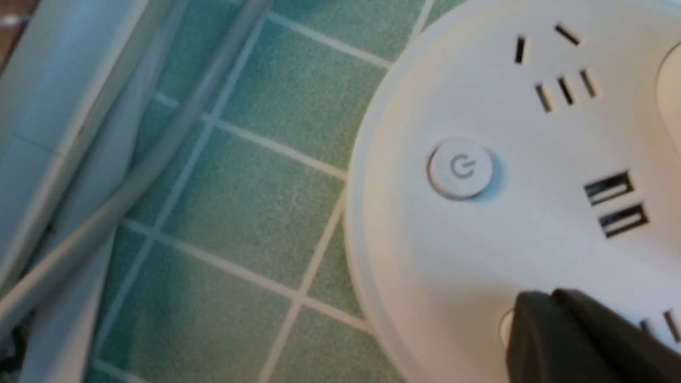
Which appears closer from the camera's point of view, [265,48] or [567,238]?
[567,238]

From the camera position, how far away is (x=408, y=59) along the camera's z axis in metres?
0.140

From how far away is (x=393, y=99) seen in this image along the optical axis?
5.38 inches

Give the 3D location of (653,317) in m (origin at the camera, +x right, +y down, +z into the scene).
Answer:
(0.074, 0.030, 0.124)

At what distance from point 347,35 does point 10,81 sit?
94mm

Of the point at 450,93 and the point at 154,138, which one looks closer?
the point at 450,93

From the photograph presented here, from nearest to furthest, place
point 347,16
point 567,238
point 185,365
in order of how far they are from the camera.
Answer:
point 567,238
point 185,365
point 347,16

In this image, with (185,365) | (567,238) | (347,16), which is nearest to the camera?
(567,238)

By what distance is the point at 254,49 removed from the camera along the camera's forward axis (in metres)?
0.168

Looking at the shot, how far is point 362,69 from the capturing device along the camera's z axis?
6.61 inches

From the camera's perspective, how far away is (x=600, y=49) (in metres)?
0.138

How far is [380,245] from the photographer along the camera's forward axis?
0.422ft

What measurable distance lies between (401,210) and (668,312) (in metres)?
0.067

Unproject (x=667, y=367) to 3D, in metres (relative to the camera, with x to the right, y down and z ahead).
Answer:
(0.055, 0.029, 0.088)

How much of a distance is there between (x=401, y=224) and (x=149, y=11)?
8.9 centimetres

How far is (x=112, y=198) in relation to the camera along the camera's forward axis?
0.145 meters

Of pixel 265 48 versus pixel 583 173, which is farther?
pixel 265 48

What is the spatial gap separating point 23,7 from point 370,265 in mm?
104

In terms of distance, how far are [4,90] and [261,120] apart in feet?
0.218

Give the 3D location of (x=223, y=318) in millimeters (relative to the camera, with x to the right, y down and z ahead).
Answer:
(-33, 37, 152)

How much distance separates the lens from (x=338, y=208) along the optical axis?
15.9 cm

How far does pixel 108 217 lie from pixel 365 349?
0.080 meters

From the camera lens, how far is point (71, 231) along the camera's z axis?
0.147m
